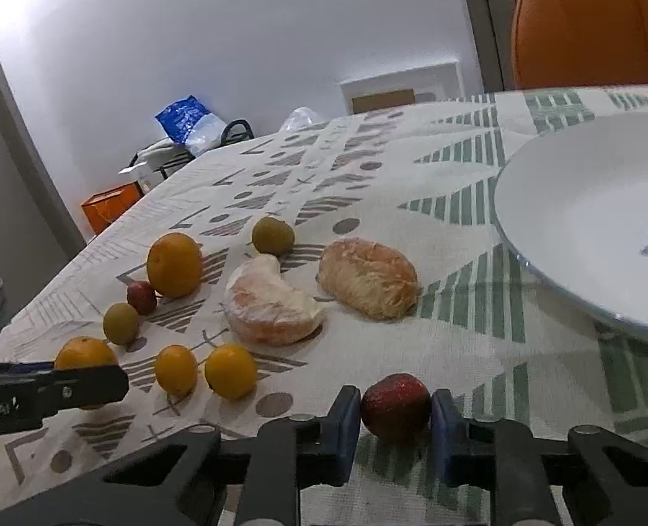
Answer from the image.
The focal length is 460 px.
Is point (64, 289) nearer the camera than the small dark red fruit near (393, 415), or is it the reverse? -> The small dark red fruit near (393, 415).
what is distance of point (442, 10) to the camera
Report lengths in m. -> 1.433 m.
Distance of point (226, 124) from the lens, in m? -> 2.014 m.
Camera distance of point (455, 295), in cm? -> 21.4 cm.
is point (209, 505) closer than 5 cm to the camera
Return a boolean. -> False
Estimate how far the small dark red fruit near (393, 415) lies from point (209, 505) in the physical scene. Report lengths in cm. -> 7.6 cm.
